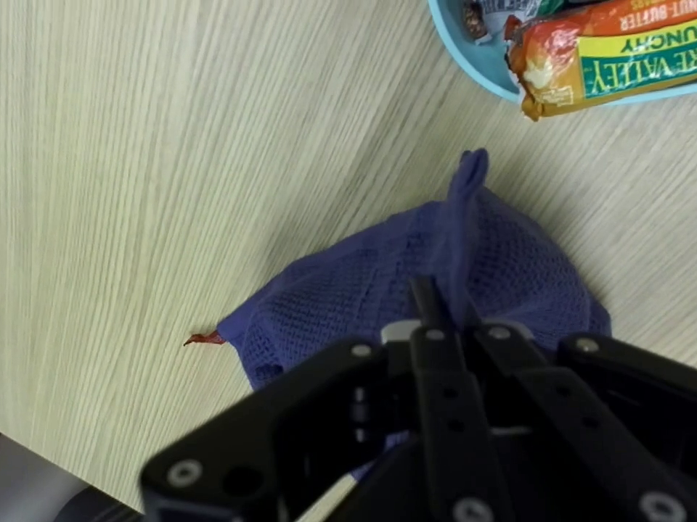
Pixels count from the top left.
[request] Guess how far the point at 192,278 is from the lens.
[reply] 16.4 in
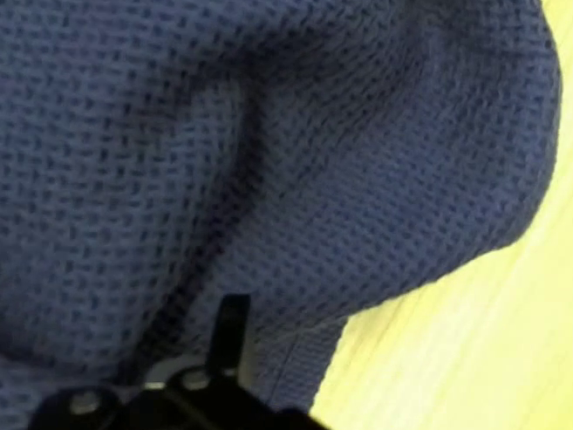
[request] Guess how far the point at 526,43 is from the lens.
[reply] 7.1 in
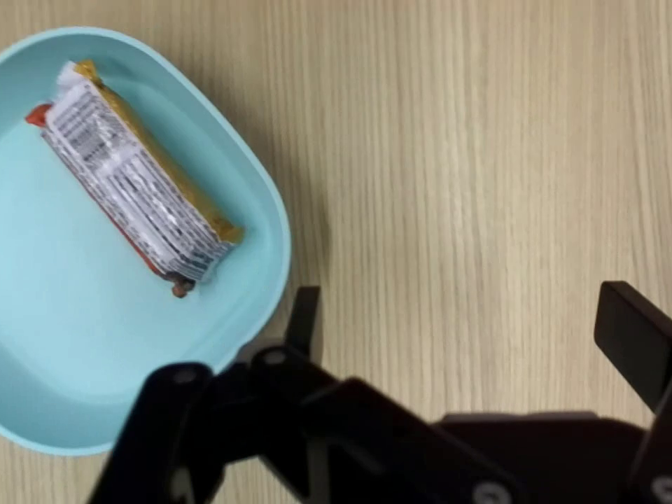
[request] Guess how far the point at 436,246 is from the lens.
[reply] 10.7 in
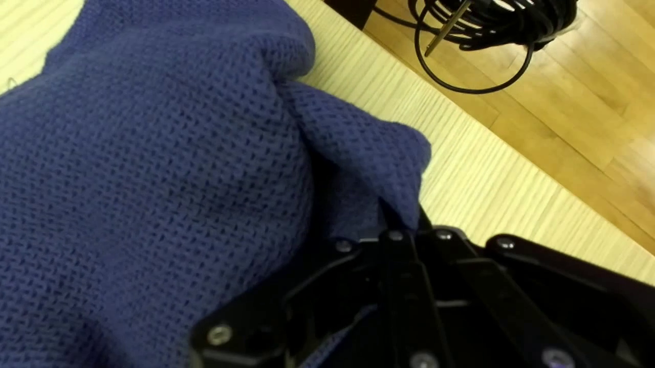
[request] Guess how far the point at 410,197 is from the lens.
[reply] 5.5 in
